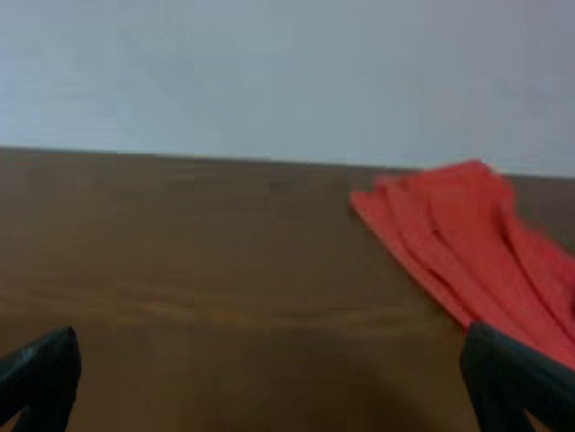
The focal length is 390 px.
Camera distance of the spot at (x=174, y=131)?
Approx. 57 cm
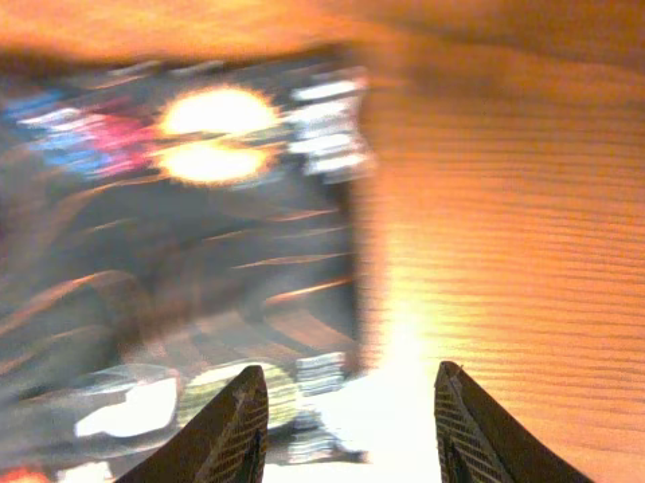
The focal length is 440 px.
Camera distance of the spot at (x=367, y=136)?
Approx. 19 cm
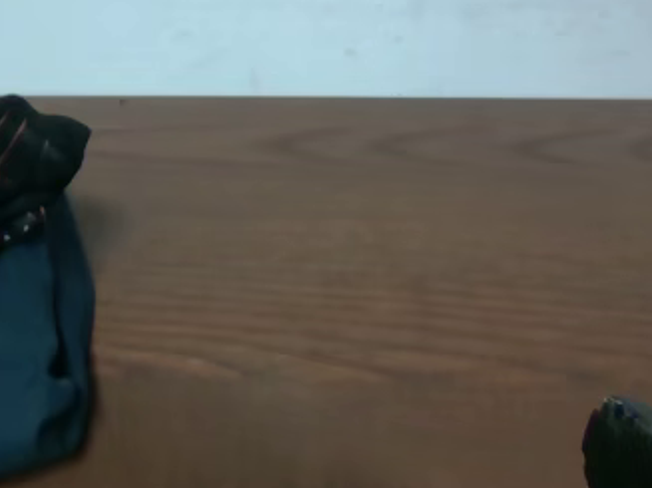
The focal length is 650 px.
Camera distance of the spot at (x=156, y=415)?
Approx. 30 cm
